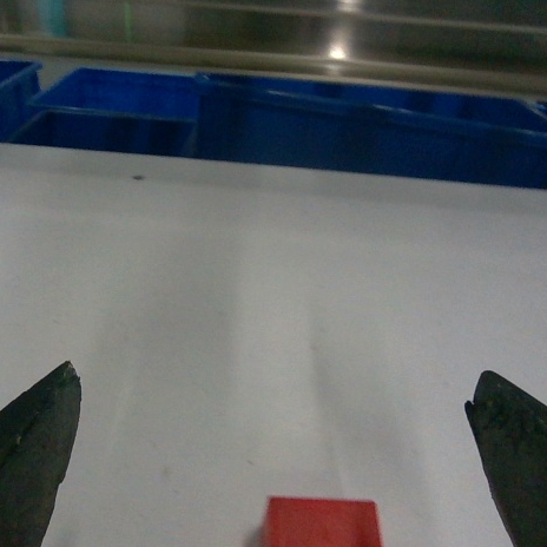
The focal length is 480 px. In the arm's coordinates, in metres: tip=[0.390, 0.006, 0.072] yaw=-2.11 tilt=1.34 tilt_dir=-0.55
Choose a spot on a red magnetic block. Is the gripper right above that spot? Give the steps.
Red magnetic block: pixel (321, 521)
Spot straight below the gripper: (259, 499)
Gap right in the picture ≈ 0.018 m
Gap up in the picture ≈ -0.007 m
Picture right, in the arm's axes = (cos(yaw), sin(yaw)) = (cos(-2.11), sin(-2.11)) = (-0.513, -0.858)
Picture up, in the arm's axes = (-sin(yaw), cos(yaw)) = (0.858, -0.513)
Move = gap right × picture right + gap up × picture up = 0.018 × (-0.513, -0.858) + (-0.007) × (0.858, -0.513) = (-0.015, -0.012) m
Target = tip + move = (0.390, 0.006) + (-0.015, -0.012) = (0.375, -0.006) m
Length of the move = √((-0.015)² + (-0.012)²) = 0.019 m
Lined up (within 0.02 m)? 0.019 < 0.02, so yes
